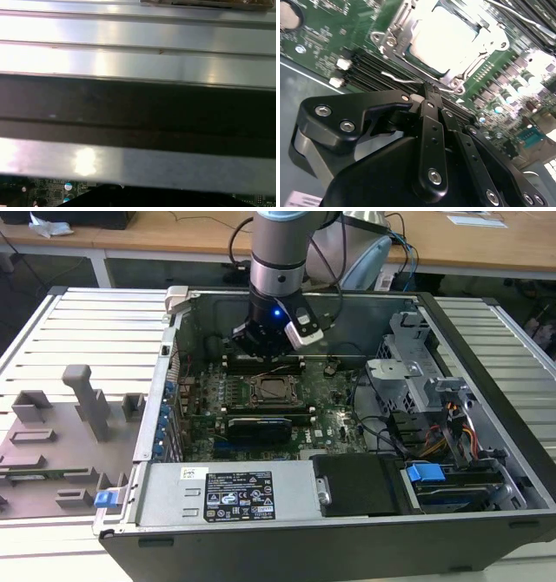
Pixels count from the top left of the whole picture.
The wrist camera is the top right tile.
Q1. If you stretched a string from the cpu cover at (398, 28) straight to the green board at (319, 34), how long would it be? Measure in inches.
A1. 2.7 inches

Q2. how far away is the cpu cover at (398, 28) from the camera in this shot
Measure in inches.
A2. 5.3 inches

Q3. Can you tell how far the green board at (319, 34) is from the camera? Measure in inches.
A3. 5.7 inches

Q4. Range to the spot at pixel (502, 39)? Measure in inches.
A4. 5.6 inches

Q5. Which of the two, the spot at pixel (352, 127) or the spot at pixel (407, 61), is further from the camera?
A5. the spot at pixel (407, 61)

